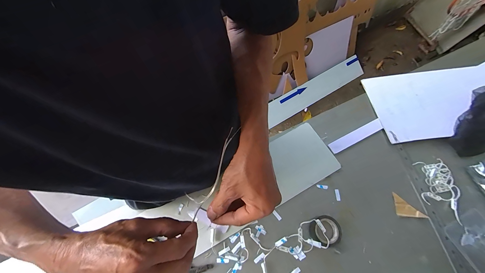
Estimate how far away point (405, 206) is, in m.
0.45
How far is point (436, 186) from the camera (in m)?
0.46
